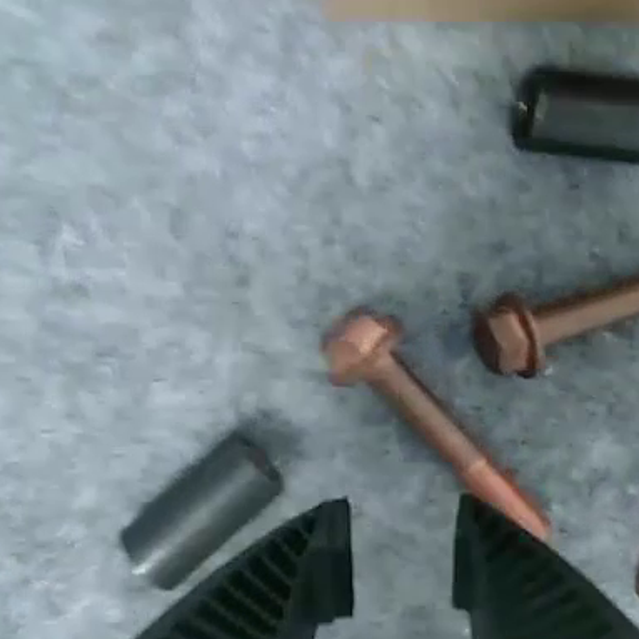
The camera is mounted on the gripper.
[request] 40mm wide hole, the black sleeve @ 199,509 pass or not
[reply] yes
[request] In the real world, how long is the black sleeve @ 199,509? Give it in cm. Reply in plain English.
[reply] The longest side of the black sleeve @ 199,509 is approximately 4cm.
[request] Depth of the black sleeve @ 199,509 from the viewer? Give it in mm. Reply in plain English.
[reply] The black sleeve @ 199,509 has a depth from the camera of 161mm.
